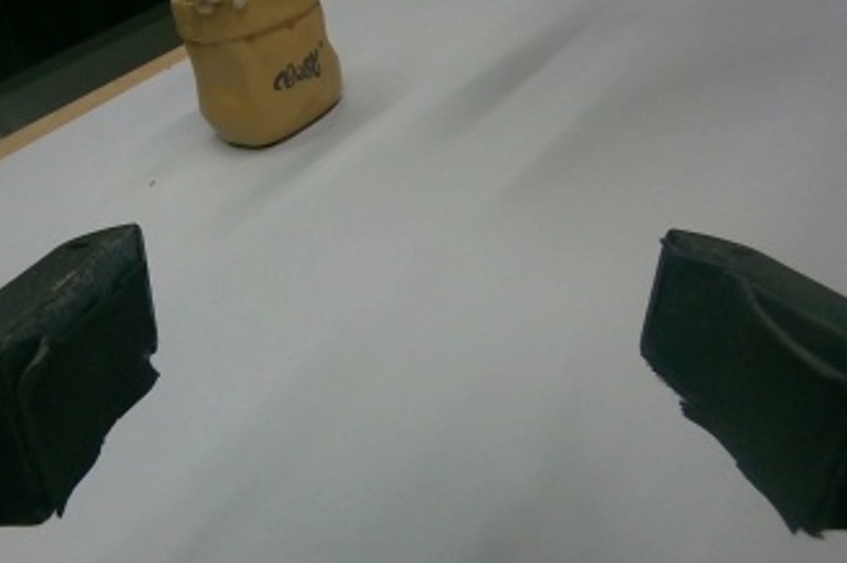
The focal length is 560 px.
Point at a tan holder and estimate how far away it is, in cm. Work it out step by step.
Pixel: (264, 63)
Edges: (197, 76), (330, 43)
Span in pixels = sqrt((330 - 197)^2 + (76 - 43)^2) = 137 px
Actual span ≈ 7.4 cm
Depth = focal length * actual span / span in pixels = 560 * 7.4 / 137 = 30.2 cm
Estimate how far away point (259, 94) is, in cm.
29.0
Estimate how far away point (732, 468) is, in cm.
13.9
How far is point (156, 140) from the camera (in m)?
0.353
